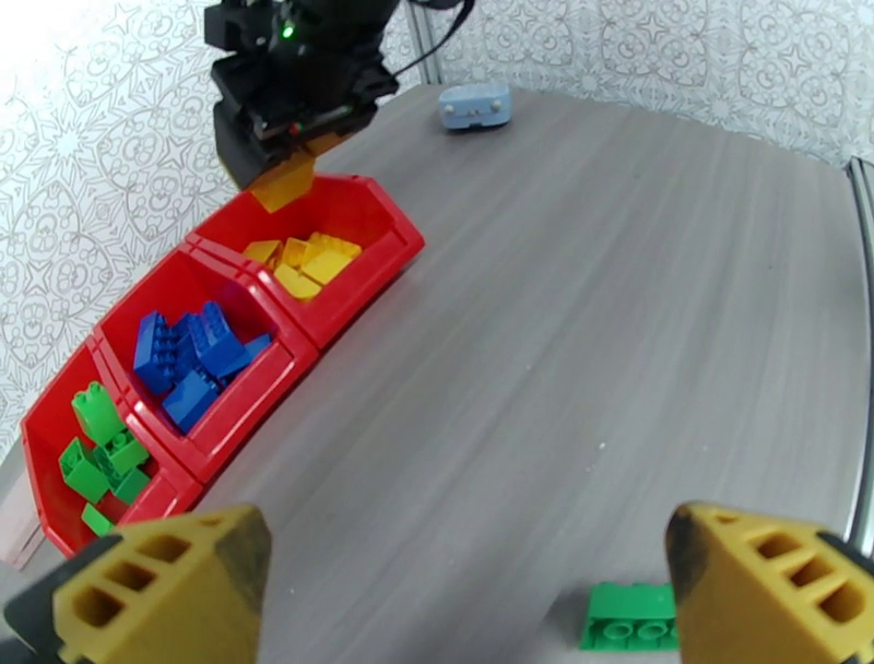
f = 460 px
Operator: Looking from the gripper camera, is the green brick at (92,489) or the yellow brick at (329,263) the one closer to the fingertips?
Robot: the yellow brick
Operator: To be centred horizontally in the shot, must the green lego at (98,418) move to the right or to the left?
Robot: right
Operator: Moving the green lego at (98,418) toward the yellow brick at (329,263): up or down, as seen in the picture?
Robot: up
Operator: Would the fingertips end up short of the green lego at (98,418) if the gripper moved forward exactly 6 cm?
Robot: yes
